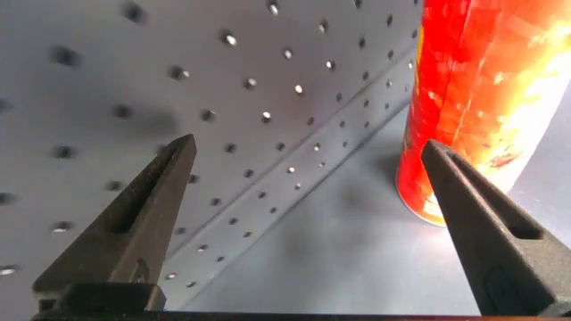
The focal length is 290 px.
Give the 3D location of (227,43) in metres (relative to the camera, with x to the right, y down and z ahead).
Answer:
(-0.024, -0.049, 0.119)

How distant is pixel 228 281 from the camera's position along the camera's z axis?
19.5 cm

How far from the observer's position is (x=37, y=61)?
8.5 cm

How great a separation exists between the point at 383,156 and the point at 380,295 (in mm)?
101

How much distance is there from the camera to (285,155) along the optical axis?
181 millimetres

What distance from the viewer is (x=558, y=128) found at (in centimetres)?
20.8

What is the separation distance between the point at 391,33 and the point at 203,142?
0.452ft

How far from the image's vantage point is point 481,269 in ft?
0.286

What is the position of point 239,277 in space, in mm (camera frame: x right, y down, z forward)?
(-30, 76, 195)

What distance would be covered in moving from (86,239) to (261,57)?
0.099 m

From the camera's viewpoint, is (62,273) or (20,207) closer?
(62,273)

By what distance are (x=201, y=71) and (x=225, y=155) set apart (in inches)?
1.83

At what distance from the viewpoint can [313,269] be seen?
0.187m

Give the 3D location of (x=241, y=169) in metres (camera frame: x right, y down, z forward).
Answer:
(-0.024, 0.003, 0.163)

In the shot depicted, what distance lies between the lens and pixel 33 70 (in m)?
0.085

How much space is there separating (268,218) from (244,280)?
44mm

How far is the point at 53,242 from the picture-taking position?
0.381 ft

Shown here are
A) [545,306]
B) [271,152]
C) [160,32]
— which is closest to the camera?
[545,306]

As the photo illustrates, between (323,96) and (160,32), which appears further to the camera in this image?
(323,96)

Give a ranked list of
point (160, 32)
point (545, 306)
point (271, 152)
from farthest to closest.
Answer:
point (271, 152), point (160, 32), point (545, 306)

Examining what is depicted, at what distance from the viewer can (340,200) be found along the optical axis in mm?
210

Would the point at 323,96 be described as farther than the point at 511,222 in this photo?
Yes

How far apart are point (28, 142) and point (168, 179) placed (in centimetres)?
4.6
